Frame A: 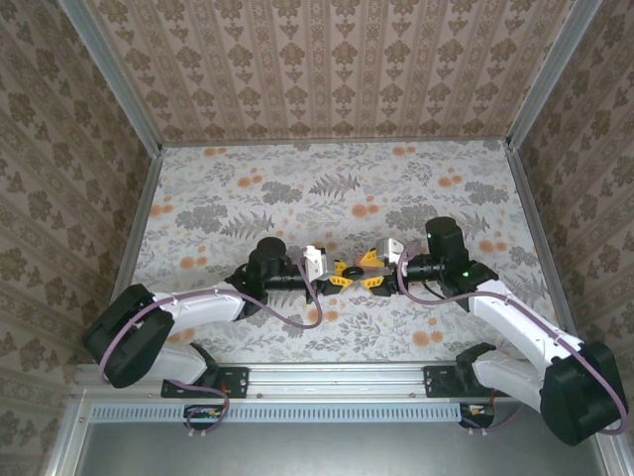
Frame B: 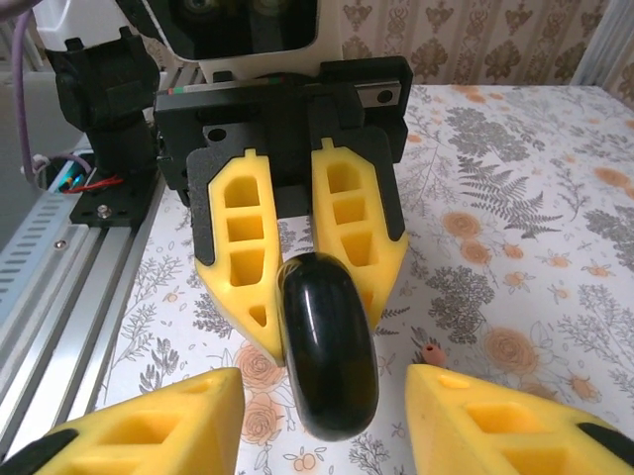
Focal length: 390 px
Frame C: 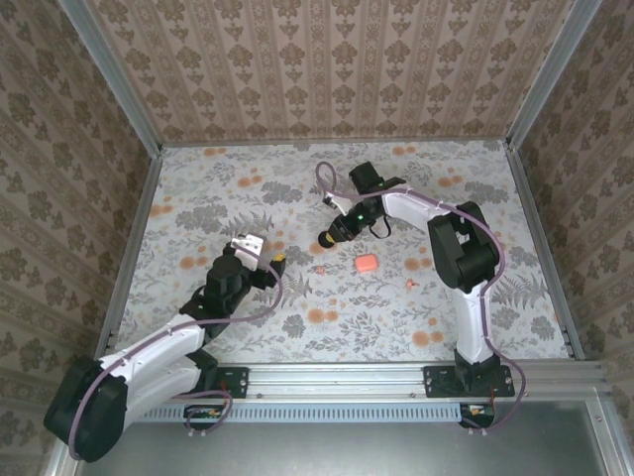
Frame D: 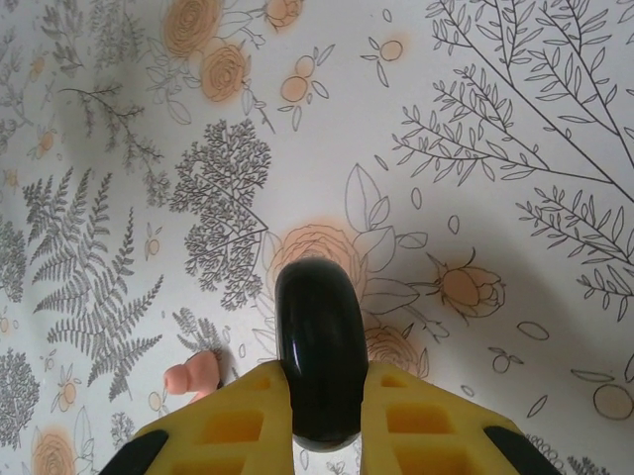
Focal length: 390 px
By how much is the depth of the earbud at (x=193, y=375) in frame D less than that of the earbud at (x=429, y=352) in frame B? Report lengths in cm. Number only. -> 12.9
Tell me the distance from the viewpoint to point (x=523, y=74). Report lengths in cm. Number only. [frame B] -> 74.3
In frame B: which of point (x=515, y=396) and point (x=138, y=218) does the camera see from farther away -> point (x=138, y=218)
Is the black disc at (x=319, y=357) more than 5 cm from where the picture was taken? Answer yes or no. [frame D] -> Yes.
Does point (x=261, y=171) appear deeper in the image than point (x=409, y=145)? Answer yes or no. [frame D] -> Yes.
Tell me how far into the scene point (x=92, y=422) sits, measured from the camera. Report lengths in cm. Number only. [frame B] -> 6.6
